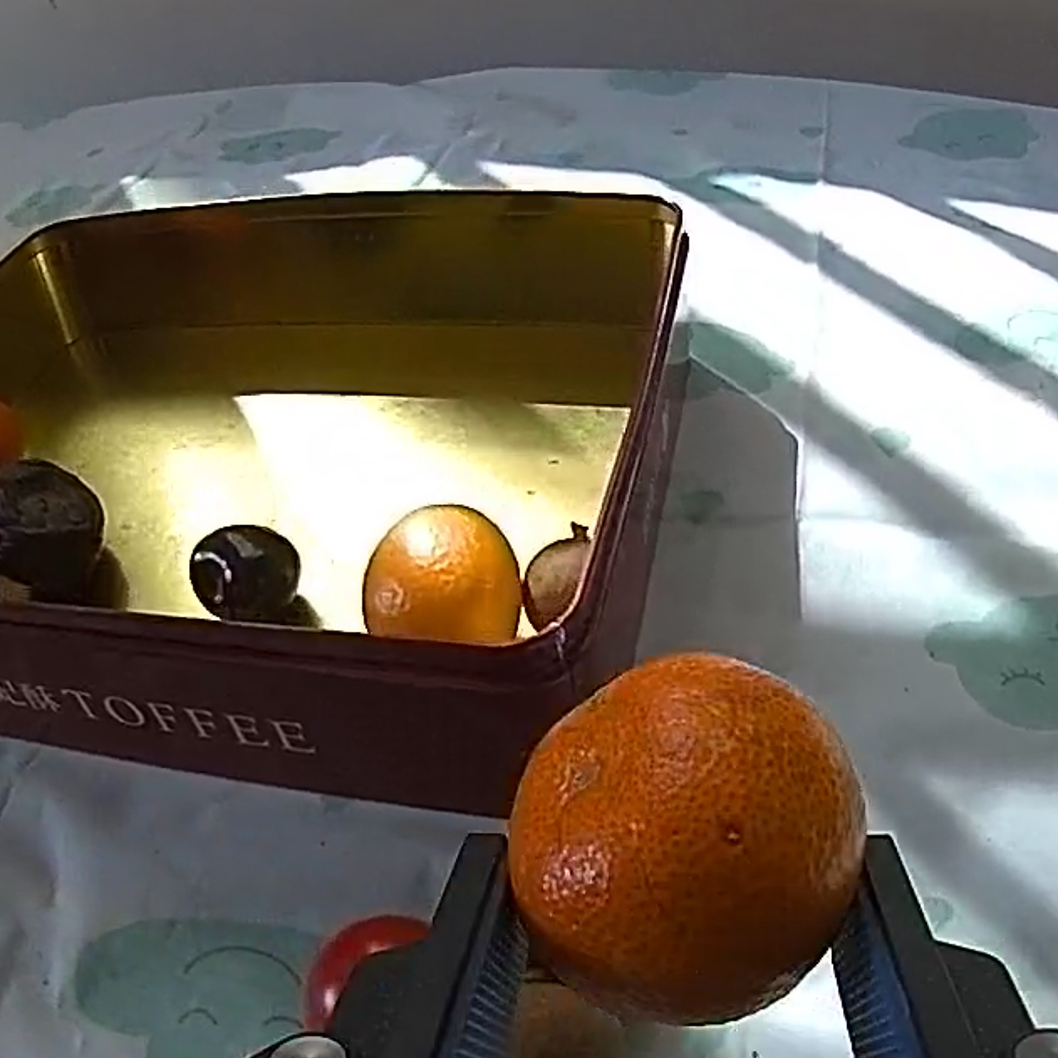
(1) Printing this photo line by line beginning at the top, would the dark wrinkled fruit @ <240, 570> start printing earlier than the orange @ <686, 827>?
1: yes
2: no
Solution: 1
(2) Which way does the orange @ <686, 827> slide in the picture if it's pulled away from the dark wrinkled fruit @ <240, 570>, right or left?
1: left
2: right
Solution: 2
(3) Asked which side of the dark wrinkled fruit @ <240, 570> the orange @ <686, 827> is on, which answer would be a lie, right or left?
1: right
2: left
Solution: 2
(4) Relative to the orange @ <686, 827>, does the dark wrinkled fruit @ <240, 570> belong to the background or the foreground of the shot?
1: the background
2: the foreground
Solution: 1
